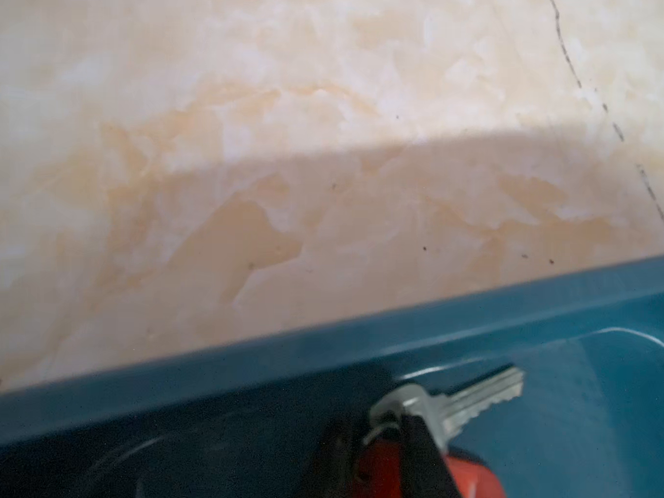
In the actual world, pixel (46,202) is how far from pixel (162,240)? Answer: 39 mm
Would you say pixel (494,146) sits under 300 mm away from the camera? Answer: Yes
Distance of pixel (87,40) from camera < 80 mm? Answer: No
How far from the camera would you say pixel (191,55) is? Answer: 134 mm
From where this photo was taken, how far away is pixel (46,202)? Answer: 121 mm
